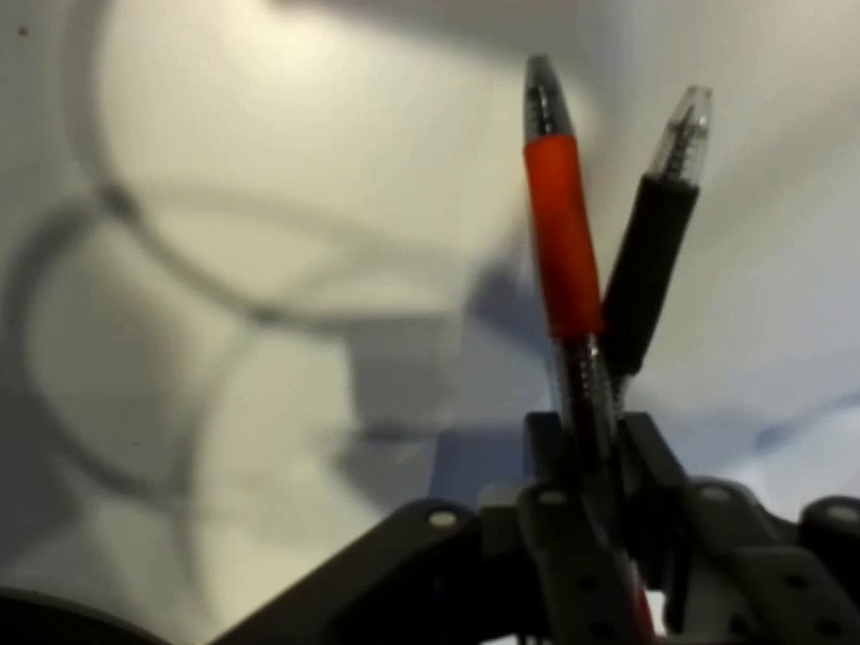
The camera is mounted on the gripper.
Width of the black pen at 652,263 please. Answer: 0.011 metres.
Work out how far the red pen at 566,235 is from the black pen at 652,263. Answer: 0.019 metres.
